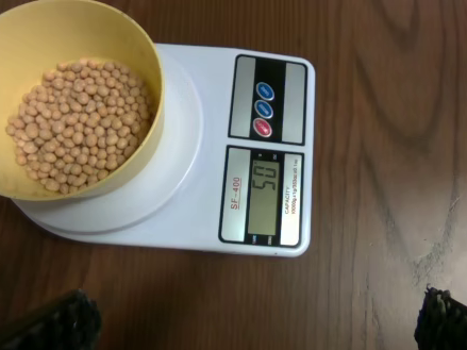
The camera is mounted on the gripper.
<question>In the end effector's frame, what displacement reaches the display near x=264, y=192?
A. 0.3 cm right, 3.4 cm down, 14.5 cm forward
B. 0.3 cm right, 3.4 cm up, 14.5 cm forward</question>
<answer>A.</answer>
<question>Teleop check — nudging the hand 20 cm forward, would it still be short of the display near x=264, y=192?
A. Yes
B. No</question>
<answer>B.</answer>
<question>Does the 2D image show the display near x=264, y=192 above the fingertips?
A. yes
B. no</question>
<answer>A.</answer>
